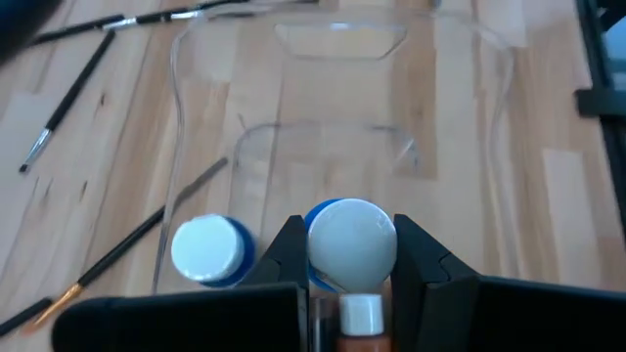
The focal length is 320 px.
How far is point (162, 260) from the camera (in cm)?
22.5
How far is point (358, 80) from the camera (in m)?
0.275
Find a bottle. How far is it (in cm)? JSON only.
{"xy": [364, 337], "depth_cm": 18.4}
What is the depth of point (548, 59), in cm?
28.7
